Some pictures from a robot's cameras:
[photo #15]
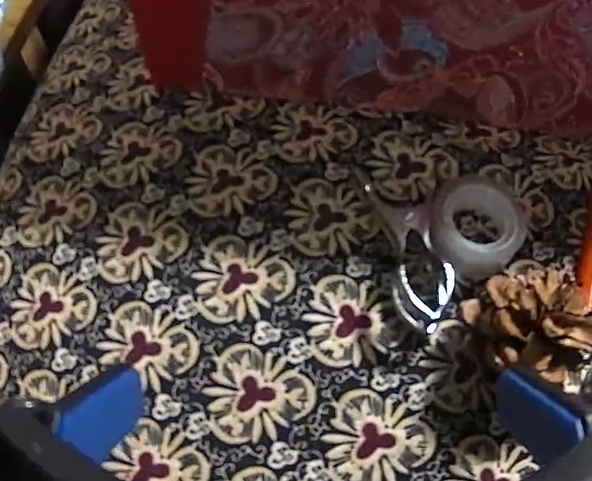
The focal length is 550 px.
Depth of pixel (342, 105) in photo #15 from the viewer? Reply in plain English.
Pixel (342, 105) in photo #15 is at a depth of 281 millimetres.
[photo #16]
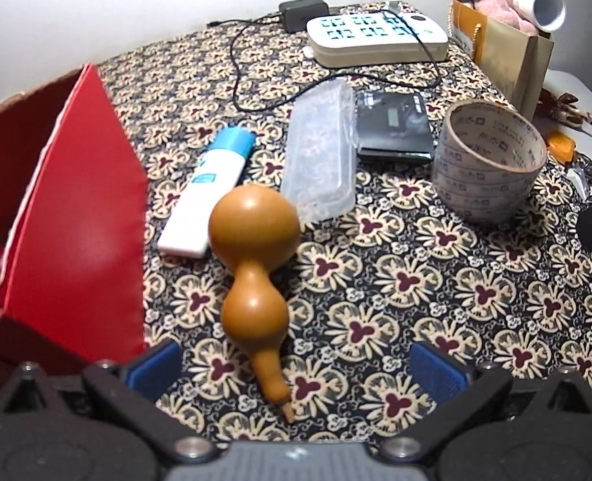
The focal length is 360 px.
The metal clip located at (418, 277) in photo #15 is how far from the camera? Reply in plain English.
The range from the camera to the metal clip located at (418, 277) in photo #15 is 232 millimetres.
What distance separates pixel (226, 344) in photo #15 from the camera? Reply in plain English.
Along the camera's viewing axis, pixel (226, 344) in photo #15 is 222 millimetres out.
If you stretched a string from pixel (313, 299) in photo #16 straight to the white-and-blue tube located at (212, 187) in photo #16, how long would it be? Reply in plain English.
The 3D distance between pixel (313, 299) in photo #16 and the white-and-blue tube located at (212, 187) in photo #16 comes to 113 millimetres.
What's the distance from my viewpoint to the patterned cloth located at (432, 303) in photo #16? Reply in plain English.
The depth of the patterned cloth located at (432, 303) in photo #16 is 220 millimetres.
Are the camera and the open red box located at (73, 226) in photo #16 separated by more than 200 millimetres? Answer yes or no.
no
